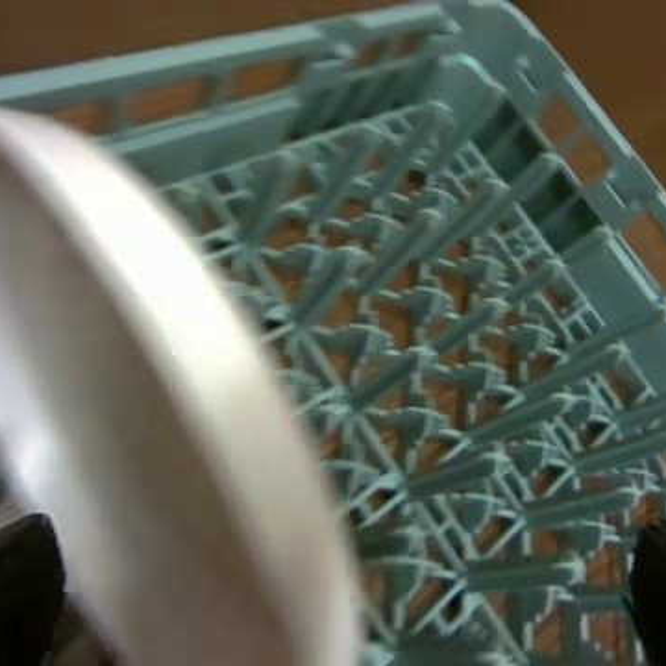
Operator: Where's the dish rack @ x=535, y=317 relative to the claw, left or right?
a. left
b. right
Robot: b.
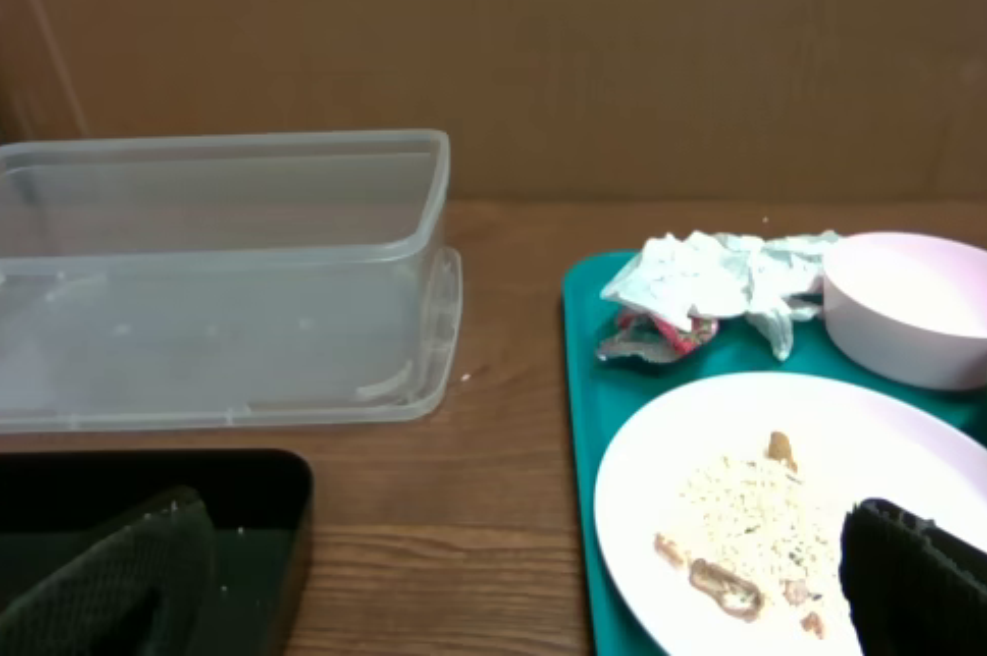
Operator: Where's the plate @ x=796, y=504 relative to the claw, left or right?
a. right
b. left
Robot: a.
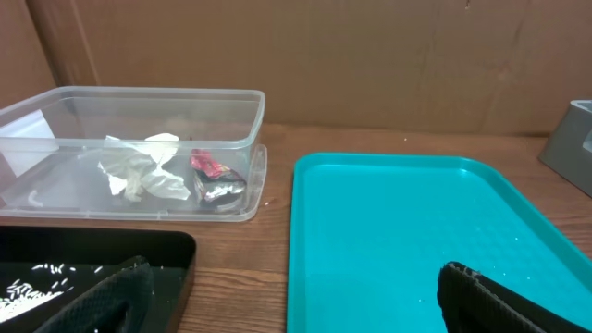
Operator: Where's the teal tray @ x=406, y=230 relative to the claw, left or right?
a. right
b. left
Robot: a.
